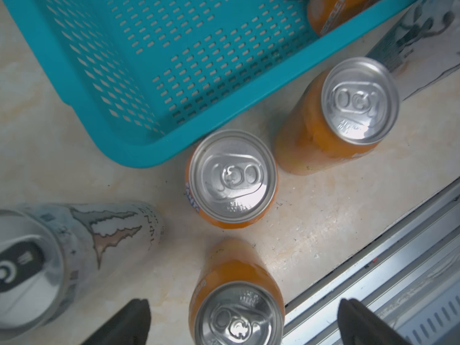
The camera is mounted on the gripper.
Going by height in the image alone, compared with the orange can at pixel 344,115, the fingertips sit lower.
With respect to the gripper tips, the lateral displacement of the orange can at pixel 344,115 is 68 mm to the right.
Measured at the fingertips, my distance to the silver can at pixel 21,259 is 95 mm.
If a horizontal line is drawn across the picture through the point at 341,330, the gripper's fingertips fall above it.
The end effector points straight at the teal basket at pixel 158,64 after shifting 89 mm to the left and 98 mm up.
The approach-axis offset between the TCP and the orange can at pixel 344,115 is 73 mm.
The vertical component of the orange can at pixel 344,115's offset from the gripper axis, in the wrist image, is 66 mm up.
